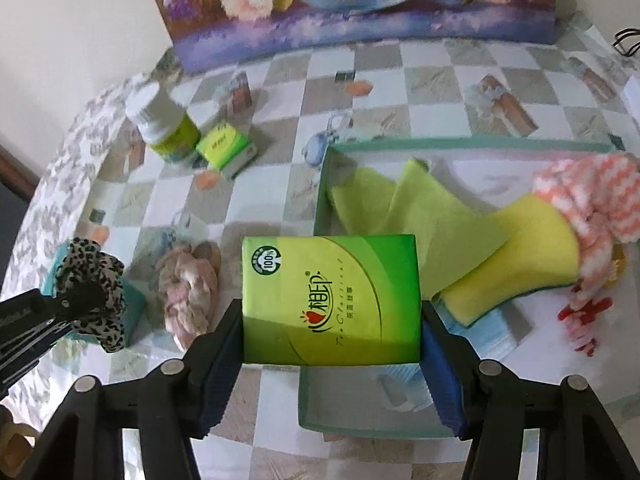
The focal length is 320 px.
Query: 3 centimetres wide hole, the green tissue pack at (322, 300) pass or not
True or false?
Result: false
